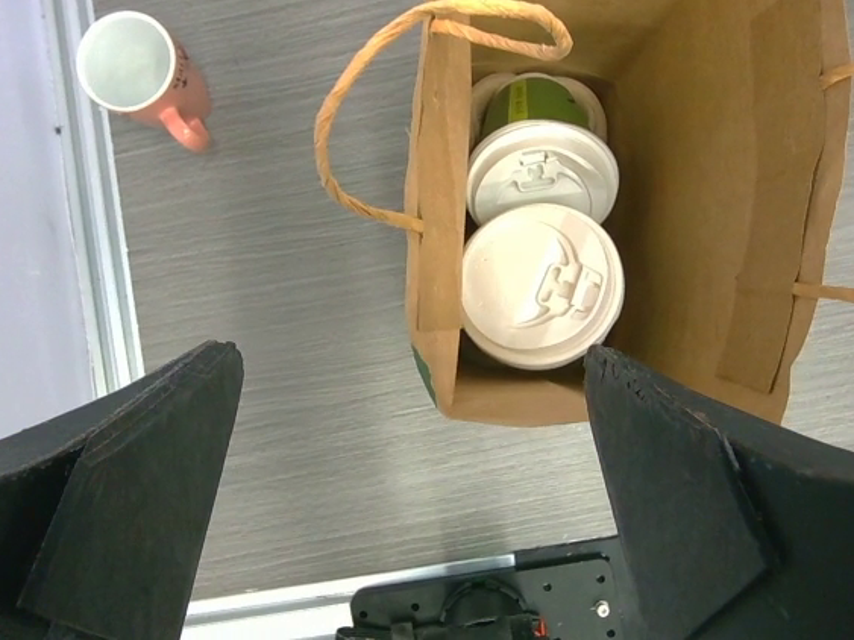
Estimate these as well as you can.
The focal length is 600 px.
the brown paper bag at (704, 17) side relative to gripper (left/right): Right
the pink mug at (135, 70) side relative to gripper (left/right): Left
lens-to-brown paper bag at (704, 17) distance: 28cm
